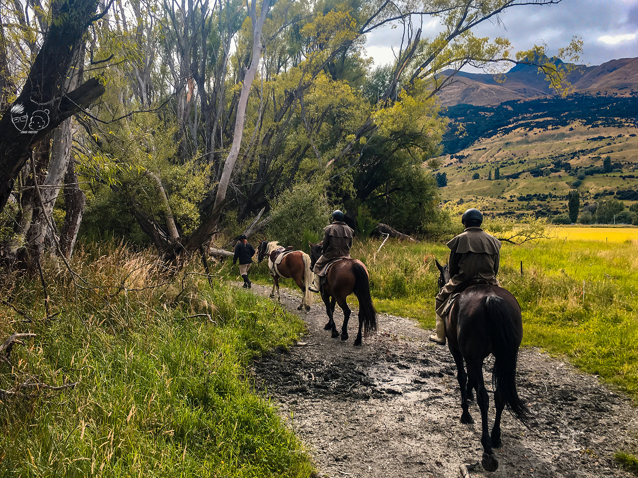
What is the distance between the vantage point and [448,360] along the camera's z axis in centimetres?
578

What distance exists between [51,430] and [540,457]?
459cm

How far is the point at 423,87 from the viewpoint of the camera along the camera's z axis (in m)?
19.5

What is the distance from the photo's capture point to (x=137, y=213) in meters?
11.8

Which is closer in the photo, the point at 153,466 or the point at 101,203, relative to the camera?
the point at 153,466

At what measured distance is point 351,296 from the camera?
10.1 metres

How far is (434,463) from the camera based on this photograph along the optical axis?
325 cm

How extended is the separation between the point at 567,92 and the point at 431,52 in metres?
7.81

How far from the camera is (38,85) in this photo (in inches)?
133

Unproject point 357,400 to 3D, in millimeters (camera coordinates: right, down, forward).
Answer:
(533, 2212, 4426)

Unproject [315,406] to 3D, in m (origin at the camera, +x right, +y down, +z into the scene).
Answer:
(-0.05, 2.22, 4.28)

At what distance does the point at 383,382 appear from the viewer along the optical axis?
16.2ft

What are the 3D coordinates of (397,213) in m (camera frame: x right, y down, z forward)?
(5.44, -1.77, 22.42)

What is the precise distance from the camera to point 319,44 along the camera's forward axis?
19.7 metres

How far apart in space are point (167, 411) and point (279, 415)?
1276 mm

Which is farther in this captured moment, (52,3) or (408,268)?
(408,268)

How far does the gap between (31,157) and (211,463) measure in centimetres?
362

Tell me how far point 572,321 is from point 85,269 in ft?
34.8

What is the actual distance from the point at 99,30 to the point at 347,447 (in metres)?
5.77

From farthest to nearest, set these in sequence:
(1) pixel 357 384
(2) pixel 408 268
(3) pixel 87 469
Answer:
(2) pixel 408 268
(1) pixel 357 384
(3) pixel 87 469

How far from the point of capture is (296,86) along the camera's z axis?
17.7 metres

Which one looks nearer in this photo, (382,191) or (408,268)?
(408,268)

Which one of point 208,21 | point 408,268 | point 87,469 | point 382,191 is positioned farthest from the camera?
point 382,191
